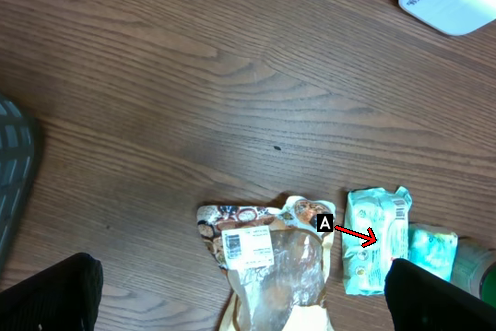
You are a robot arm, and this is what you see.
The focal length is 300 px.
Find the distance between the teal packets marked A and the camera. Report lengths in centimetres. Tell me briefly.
The teal packets marked A sits about 33.3 cm away.
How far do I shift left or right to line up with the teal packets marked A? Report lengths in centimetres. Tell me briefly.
It's 14.8 cm to the right.
